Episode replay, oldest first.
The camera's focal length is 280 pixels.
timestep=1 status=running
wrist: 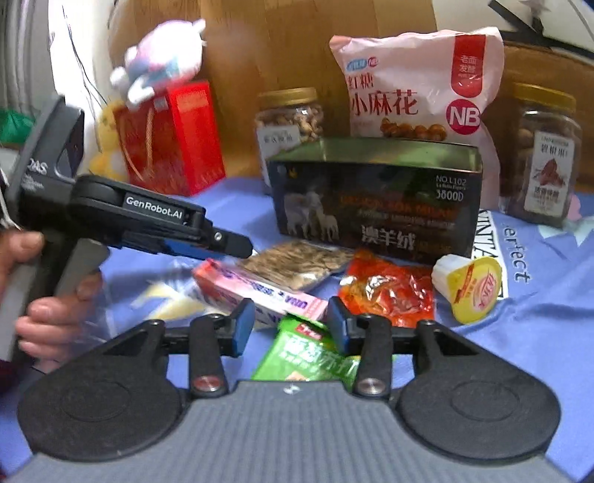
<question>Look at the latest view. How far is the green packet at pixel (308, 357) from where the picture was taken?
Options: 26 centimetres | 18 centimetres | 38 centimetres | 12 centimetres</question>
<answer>12 centimetres</answer>
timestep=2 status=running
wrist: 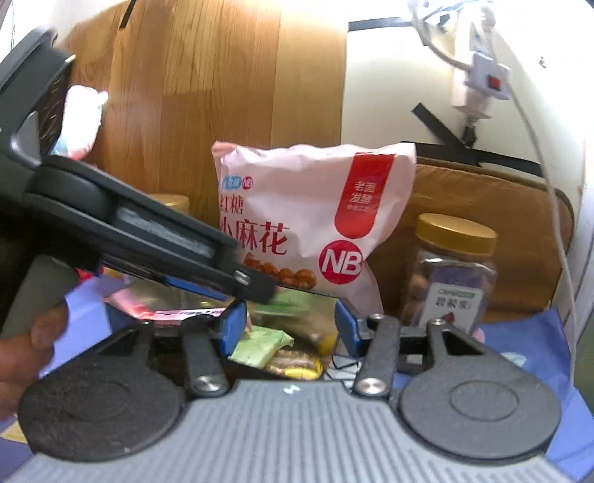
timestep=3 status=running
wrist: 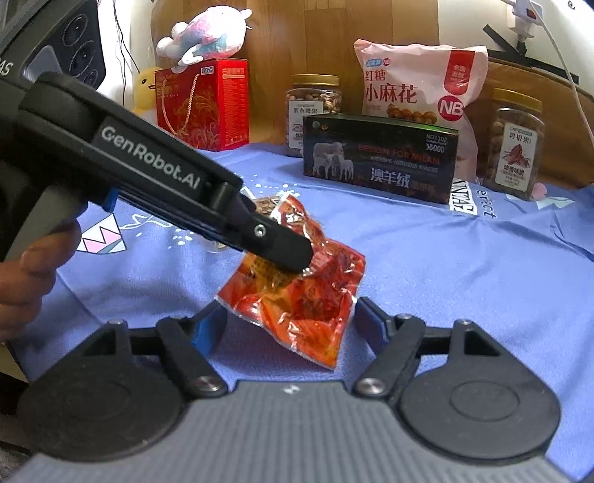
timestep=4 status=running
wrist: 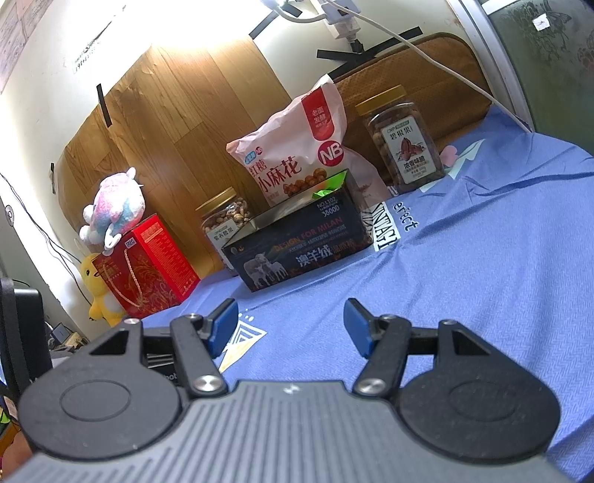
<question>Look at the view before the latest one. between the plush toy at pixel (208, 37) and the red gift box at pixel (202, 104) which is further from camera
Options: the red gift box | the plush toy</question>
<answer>the red gift box</answer>
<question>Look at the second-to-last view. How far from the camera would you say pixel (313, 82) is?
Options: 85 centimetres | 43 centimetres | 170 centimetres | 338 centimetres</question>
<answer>43 centimetres</answer>
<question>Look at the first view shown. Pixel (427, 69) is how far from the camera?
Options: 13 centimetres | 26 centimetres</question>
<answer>26 centimetres</answer>
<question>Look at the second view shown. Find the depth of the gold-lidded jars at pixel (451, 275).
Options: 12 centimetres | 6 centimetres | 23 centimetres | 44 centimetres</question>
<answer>23 centimetres</answer>
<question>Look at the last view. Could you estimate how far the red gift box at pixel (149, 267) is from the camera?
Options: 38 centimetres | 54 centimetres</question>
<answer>54 centimetres</answer>
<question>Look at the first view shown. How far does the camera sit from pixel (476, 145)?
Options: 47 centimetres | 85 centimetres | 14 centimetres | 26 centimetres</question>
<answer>26 centimetres</answer>
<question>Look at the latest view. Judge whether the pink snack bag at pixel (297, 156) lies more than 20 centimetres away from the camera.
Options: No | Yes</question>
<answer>Yes</answer>
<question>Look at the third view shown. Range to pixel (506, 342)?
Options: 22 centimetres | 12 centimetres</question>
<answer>12 centimetres</answer>
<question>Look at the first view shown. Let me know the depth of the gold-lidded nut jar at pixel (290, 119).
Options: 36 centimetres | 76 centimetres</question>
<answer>36 centimetres</answer>
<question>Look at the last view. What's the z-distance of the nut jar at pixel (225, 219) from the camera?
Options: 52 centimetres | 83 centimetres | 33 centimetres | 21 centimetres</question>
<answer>52 centimetres</answer>
